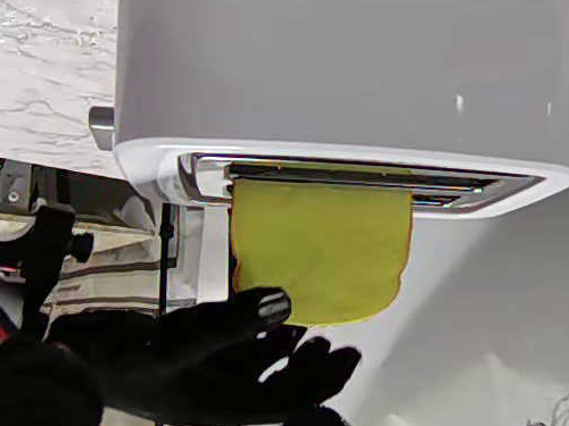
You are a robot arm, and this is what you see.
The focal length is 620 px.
Between pixel [59, 84] and pixel [206, 193], which is further from where the shot was taken?
A: pixel [206, 193]
B: pixel [59, 84]
B: pixel [59, 84]
Is the distance from the camera to pixel [478, 419] smaller than the distance from the camera to pixel [38, 93]?
A: Yes
B: No
B: No
Say the depth of pixel [164, 186].
A: 55 cm
B: 12 cm
C: 33 cm
D: 20 cm
C: 33 cm
